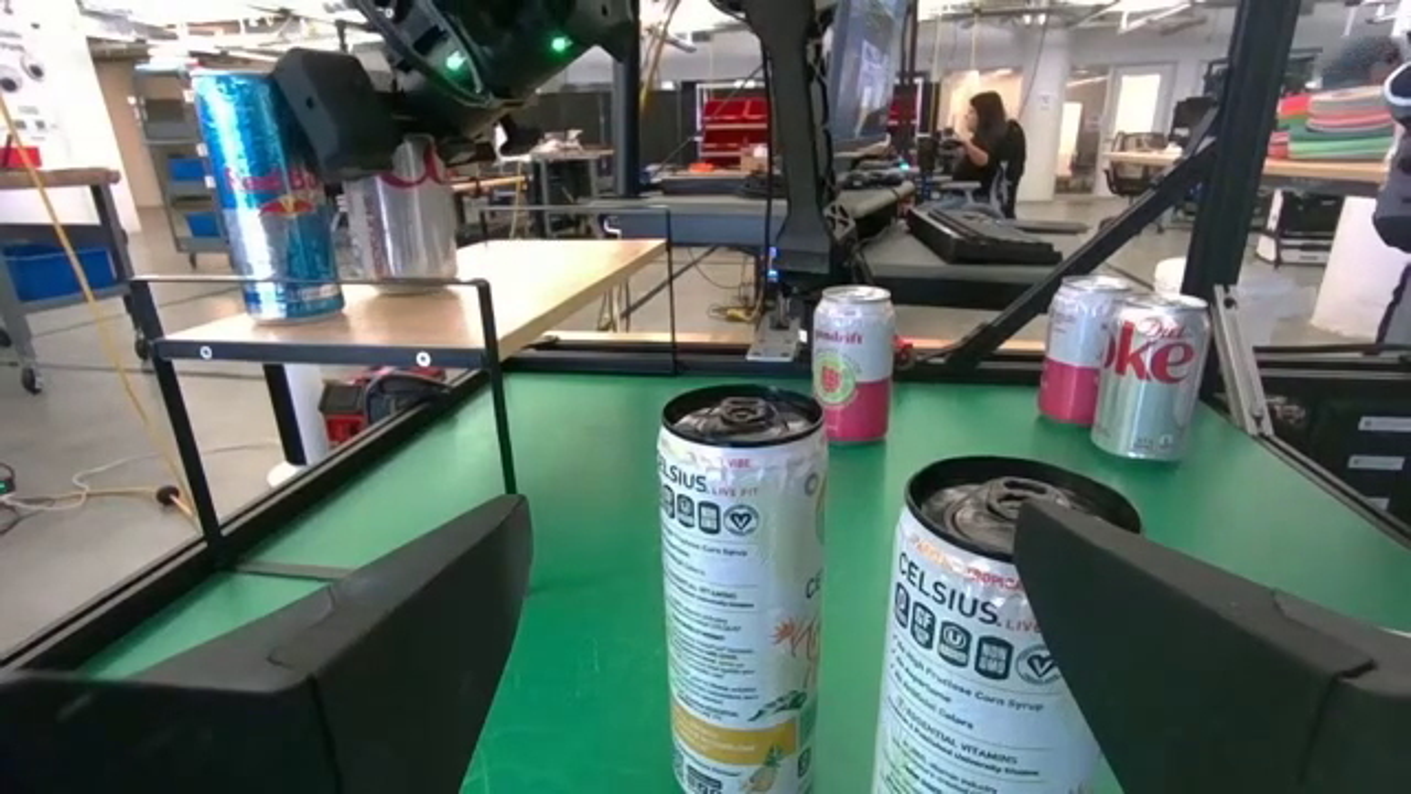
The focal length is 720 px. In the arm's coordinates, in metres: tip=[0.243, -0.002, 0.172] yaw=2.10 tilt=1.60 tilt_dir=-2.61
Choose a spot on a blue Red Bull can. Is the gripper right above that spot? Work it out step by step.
Blue Red Bull can: at (261, 195)
Where the gripper would land: below the picture
Gap right in the picture: about -0.255 m
Gap up in the picture: about 0.297 m
Picture right, in the arm's axes = (cos(yaw), sin(yaw)) = (cos(2.10), sin(2.10)) = (-0.505, 0.863)
Picture up, in the arm's axes = (-sin(yaw), cos(yaw)) = (-0.863, -0.505)
Move = gap right * picture right + gap up * picture up = -0.255 * (-0.505, 0.863) + 0.297 * (-0.863, -0.505) = (-0.128, -0.370) m
Goal = tip + move = (0.243, -0.002) + (-0.128, -0.370) = (0.115, -0.372) m
Length of the move = sqrt((-0.128)^2 + (-0.370)^2) = 0.392 m
Lined up (within 0.02 m)? 0.392 >= 0.02, so no
